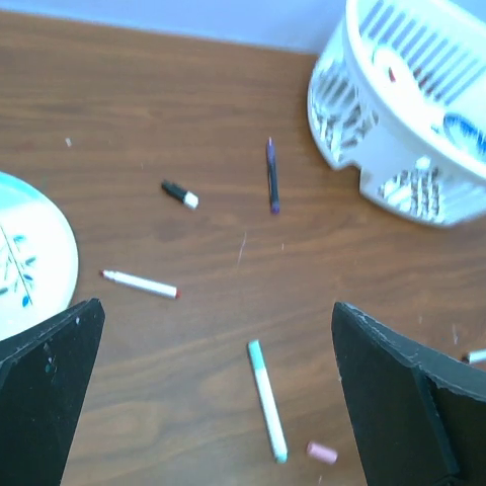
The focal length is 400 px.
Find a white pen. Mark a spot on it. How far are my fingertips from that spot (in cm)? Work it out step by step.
Where the fingertips would meet: at (215, 311), depth ≈ 14.8 cm
White pen: at (274, 429), depth ≈ 40.7 cm
Ahead = object depth − fingertip depth = 40.7 − 14.8 = 25.9 cm
Right of the fingertips ≈ 4.7 cm
Down from the fingertips ≈ 16.6 cm
Straight-line distance = √(ahead² + right² + down²) = √(25.9² + 4.7² + 16.6²) = 31.1 cm
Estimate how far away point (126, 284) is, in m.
0.417
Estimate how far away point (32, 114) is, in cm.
46.1
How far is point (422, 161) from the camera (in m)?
0.511
